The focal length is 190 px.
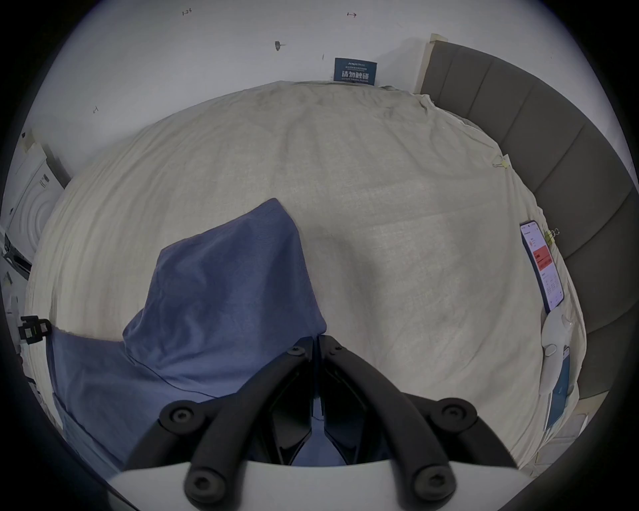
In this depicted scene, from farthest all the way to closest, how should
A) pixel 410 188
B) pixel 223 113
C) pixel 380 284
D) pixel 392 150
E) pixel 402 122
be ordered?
pixel 223 113, pixel 402 122, pixel 392 150, pixel 410 188, pixel 380 284

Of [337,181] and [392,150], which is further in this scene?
[392,150]

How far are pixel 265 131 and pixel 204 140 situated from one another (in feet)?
0.416

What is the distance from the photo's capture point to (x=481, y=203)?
0.702 ft

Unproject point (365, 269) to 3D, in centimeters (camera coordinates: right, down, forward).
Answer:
(4.2, 1.2, 17.0)

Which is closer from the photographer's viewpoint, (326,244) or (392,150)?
(326,244)

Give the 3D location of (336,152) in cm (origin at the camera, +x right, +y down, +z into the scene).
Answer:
(2.4, -15.0, 24.8)

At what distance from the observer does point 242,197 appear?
8.08 inches

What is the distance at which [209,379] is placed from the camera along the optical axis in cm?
12.4

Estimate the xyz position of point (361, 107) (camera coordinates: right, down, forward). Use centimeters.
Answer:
(9.9, -35.2, 35.4)

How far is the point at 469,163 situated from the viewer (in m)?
0.260

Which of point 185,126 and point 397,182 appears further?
point 185,126

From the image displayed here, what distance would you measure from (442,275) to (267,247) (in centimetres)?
17.5

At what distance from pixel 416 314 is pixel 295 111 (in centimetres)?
42.9

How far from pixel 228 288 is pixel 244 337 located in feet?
0.151

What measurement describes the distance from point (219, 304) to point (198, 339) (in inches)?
1.54

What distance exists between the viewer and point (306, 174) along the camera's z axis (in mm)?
224

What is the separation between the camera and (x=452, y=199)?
0.701 feet

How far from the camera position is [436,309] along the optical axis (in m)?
0.153

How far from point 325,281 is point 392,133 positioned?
308mm

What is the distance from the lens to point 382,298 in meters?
0.158

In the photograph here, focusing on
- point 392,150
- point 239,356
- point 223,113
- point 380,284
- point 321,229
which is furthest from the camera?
point 223,113

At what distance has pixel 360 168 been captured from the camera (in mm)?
233
